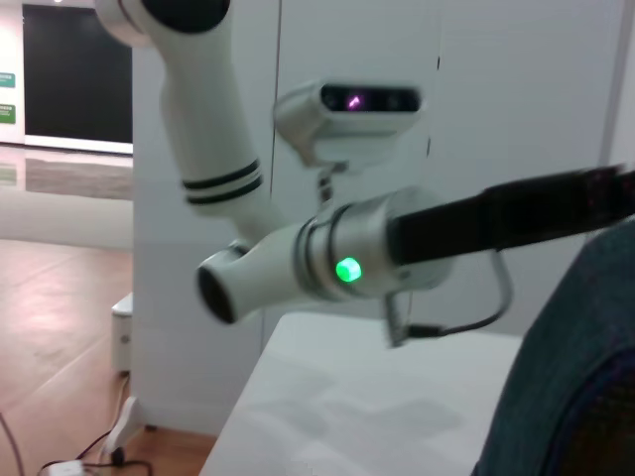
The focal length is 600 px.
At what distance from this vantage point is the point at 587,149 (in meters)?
1.326

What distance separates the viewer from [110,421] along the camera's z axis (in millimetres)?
2029

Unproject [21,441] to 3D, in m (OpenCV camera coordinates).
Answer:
(-0.942, 0.626, 1.885)

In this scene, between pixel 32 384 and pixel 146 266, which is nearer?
pixel 146 266

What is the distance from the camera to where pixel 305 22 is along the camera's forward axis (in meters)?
1.398

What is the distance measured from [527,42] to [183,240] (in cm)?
97.2

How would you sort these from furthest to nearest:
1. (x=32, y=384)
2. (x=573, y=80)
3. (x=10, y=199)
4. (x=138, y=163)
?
(x=10, y=199)
(x=32, y=384)
(x=138, y=163)
(x=573, y=80)

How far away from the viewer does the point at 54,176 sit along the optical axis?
4.807 metres

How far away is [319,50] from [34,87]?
4.062 meters

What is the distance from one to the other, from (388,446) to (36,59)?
16.472ft

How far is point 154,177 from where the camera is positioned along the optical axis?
5.208ft

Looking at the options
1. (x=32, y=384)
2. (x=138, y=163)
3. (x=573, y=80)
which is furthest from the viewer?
(x=32, y=384)

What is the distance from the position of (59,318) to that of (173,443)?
4.052 feet

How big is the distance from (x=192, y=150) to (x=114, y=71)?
14.866ft

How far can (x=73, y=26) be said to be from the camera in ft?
14.906

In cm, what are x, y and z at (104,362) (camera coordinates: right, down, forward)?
(-88.7, 49.3, 244.7)

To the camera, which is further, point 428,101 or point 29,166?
point 29,166

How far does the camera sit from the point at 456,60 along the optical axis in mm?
1348

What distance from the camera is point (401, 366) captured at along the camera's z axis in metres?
0.589

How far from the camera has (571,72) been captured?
1.305 metres

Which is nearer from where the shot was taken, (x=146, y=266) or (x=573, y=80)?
(x=573, y=80)

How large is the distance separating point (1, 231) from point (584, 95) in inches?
145.71

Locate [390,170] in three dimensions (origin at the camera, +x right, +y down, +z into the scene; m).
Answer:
(0.158, -0.169, 1.435)
